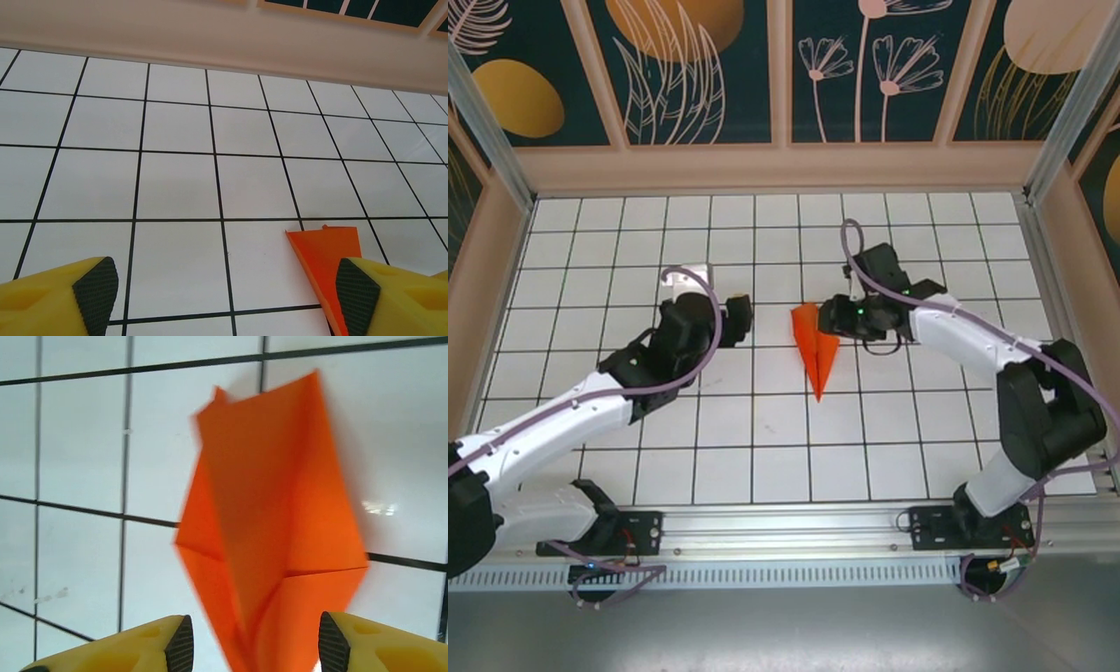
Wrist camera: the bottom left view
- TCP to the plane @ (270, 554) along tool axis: 7 centimeters
